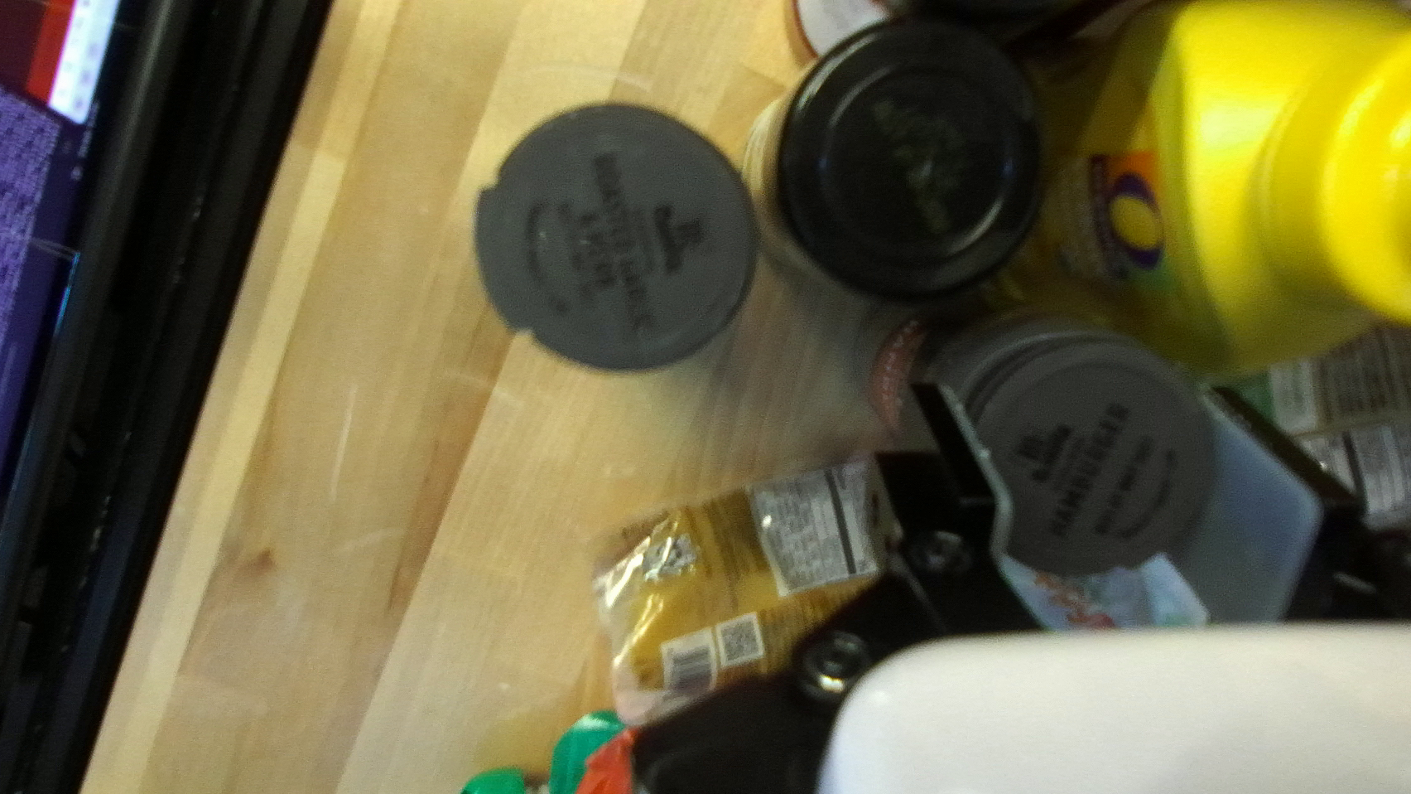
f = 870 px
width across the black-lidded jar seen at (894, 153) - 4.5 cm.
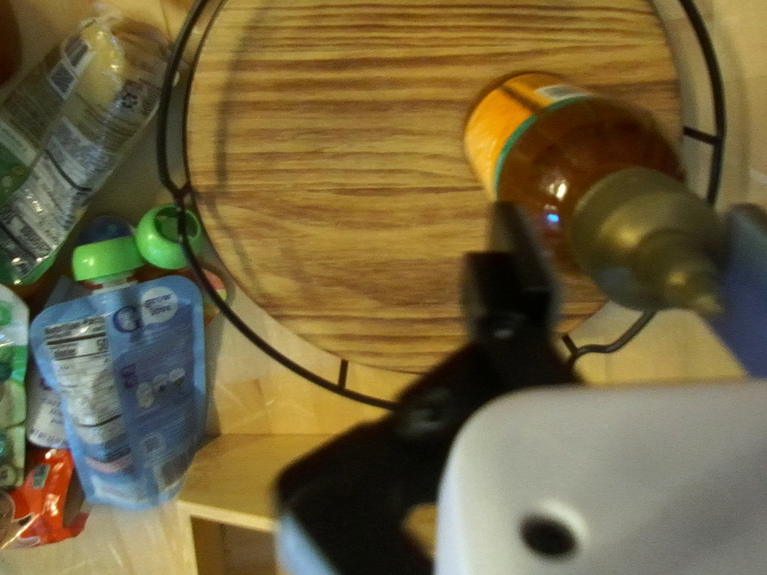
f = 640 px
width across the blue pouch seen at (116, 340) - 7.3 cm.
